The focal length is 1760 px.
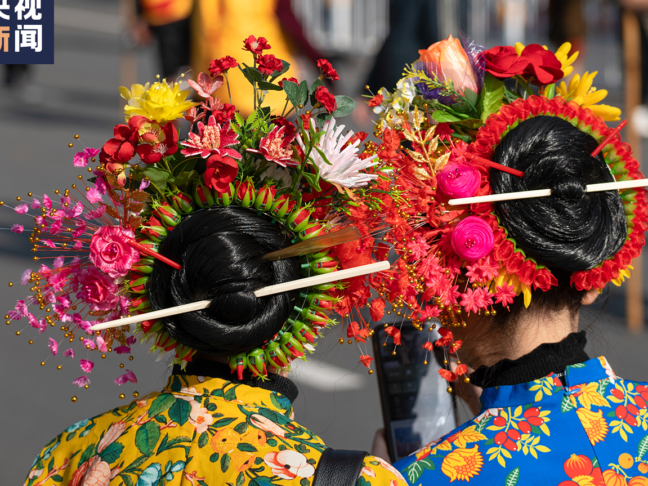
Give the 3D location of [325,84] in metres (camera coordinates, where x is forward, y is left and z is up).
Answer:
(3.75, 0.00, 0.34)

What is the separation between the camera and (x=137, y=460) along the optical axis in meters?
2.90

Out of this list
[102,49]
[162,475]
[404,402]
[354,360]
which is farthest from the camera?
[102,49]

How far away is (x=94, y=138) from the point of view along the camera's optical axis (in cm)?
1810

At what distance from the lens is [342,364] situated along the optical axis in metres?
9.46

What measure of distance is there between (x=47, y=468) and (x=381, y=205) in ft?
2.70

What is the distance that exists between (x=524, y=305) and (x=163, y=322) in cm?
71

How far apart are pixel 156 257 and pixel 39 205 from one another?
0.91 feet

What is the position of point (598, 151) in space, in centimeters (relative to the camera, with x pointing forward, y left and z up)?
(340, -53, 18)

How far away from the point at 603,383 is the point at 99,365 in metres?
6.54

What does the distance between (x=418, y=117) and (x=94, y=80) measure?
20924 mm

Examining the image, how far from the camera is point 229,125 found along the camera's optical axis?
3171mm

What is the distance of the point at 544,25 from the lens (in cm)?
2561

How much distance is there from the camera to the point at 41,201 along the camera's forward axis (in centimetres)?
337

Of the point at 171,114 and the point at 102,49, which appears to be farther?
the point at 102,49

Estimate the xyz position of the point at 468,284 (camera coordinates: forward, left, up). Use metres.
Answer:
(3.42, -0.28, -0.08)

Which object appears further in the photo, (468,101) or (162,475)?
(468,101)

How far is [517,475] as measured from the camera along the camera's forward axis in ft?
9.96

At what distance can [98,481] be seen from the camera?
2.95m

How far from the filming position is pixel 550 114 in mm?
3459

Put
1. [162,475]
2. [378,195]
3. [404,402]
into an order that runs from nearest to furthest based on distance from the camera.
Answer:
[162,475], [378,195], [404,402]

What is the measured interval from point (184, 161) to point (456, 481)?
2.47 ft

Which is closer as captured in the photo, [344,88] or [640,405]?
[640,405]
